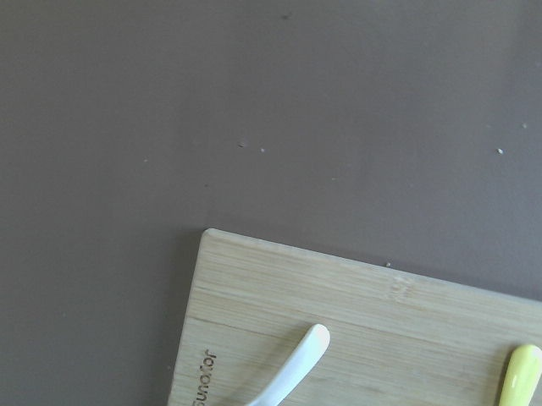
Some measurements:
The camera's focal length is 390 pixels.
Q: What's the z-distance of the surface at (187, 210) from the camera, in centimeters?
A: About 29.1 cm
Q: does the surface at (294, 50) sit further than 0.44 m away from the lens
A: No
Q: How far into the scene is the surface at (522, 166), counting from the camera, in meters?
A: About 0.272 m
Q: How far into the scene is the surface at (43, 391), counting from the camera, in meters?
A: About 0.311 m
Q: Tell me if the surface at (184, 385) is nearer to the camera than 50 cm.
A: Yes
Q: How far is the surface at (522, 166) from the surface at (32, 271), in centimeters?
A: About 37.0 cm
